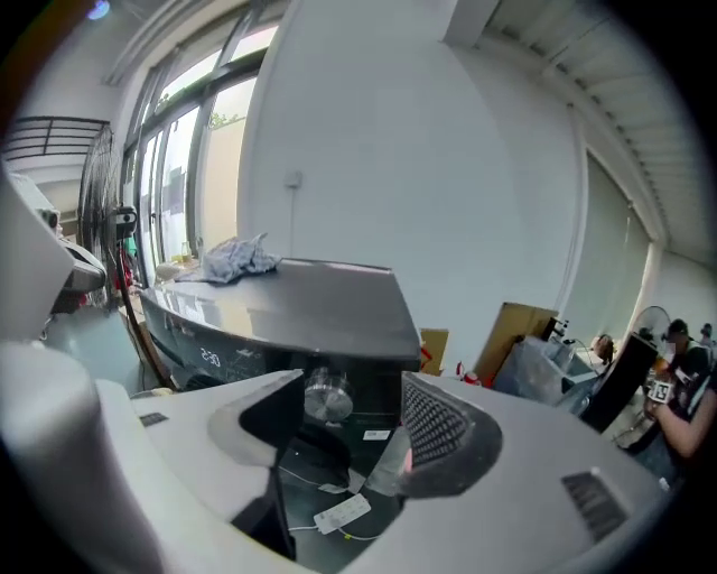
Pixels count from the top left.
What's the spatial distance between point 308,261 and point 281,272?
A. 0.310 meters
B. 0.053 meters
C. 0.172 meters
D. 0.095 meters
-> C
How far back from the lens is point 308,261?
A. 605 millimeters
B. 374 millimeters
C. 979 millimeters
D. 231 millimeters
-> A
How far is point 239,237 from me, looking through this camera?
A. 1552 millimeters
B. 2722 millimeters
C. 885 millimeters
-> C
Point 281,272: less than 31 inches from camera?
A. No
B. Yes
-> B
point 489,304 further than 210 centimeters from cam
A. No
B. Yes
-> A
